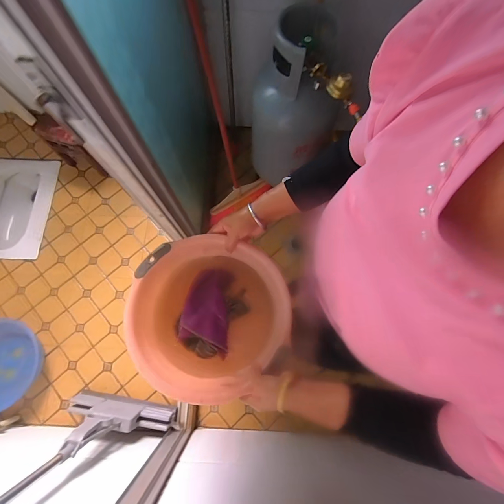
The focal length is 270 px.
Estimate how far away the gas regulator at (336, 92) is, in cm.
77.2
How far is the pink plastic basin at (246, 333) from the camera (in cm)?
51.8
